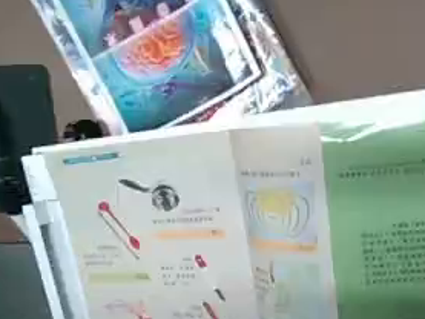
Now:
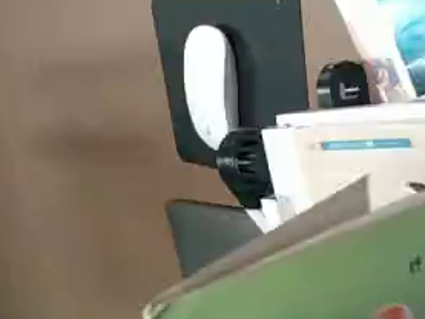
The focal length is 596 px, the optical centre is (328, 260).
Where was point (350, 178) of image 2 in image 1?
[83, 182]
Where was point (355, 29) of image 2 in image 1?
[89, 98]
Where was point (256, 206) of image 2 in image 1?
[18, 211]
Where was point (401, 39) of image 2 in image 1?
[119, 103]
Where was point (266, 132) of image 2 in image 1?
[24, 158]
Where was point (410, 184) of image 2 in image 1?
[119, 181]
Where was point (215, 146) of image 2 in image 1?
out of view
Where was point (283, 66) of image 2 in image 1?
[37, 125]
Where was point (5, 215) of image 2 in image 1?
out of view
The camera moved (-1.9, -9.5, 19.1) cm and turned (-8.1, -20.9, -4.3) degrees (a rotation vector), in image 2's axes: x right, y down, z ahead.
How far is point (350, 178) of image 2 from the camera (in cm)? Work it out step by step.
Match in image 1: (83, 182)
Lens distortion: small
With the camera's turn undone = (83, 182) rotated by (8.1, 20.9, 4.3) degrees = (319, 93)
Parallax in y = 93 - 178 = -85 px
Pixels from centre = 93 - 260 = -167 px
Depth = (focal length * move down - pixels from centre * move ahead) / parallax = (596 * (-9.5) - (-167) * 19.1) / (-85) = (-5662 - (-3189.7)) / (-85) = -2472.3 / (-85) = 29.1 cm
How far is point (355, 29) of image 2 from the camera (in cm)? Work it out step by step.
Match in image 1: (89, 98)
Lens distortion: small
With the camera's turn undone = (89, 98) rotated by (8.1, 20.9, 4.3) degrees = (328, 8)
Parallax in x = 328 - 355 = -27 px
Pixels from centre = 328 - 328 = 0 px
Depth = (focal length * move right - pixels from centre * move ahead) / parallax = (596 * (-1.9) - 0 * 19.1) / (-27) = (-1132.4 - 0) / (-27) = -1132.4 / (-27) = 41.9 cm
